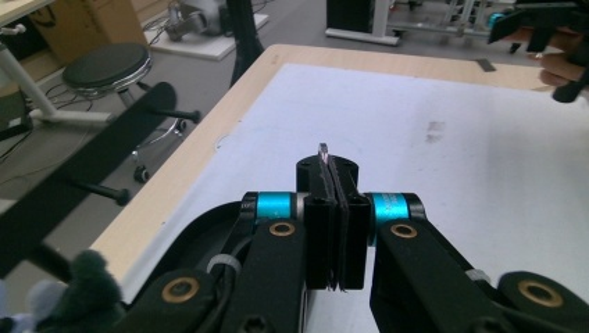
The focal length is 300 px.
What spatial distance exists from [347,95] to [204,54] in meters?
1.787

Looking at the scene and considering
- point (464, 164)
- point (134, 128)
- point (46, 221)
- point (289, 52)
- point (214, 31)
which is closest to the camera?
point (46, 221)

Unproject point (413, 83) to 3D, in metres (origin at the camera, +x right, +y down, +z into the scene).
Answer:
(0.206, -0.144, 0.524)

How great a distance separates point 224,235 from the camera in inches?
13.56

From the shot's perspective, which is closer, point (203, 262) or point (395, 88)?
point (203, 262)

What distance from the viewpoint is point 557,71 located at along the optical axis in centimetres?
32.8

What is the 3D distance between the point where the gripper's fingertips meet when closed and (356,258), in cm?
3.5

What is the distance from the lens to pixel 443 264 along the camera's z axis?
0.195 feet

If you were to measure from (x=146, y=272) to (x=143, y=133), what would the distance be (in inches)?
7.61

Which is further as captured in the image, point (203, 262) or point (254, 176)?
point (254, 176)

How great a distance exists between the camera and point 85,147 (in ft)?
0.554

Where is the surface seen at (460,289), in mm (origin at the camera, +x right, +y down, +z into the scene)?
(29, 22, 53)

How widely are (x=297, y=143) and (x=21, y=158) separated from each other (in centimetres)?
171.3

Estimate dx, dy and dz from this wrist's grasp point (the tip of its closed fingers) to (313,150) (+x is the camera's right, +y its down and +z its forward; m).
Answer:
(0.017, -0.030, 0.317)

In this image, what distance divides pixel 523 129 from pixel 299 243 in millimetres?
488

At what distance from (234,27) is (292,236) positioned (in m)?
1.422

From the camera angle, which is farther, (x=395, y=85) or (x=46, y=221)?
(x=395, y=85)

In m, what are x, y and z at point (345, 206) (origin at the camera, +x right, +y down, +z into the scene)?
(0.014, 0.011, 0.083)

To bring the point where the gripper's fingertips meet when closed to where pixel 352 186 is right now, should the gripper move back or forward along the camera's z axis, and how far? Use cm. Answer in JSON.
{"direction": "back", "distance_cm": 2.2}

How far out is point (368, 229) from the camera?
0.083m

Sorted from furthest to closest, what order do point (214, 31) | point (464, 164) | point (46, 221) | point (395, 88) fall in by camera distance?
point (214, 31), point (395, 88), point (464, 164), point (46, 221)

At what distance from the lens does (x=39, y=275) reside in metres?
1.048

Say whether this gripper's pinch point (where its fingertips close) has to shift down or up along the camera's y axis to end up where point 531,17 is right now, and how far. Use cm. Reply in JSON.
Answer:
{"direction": "up", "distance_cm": 15.6}

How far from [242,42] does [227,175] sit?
109.8 cm

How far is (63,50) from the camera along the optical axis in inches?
76.52

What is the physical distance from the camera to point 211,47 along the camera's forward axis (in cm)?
208.2

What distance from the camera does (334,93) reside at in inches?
20.56
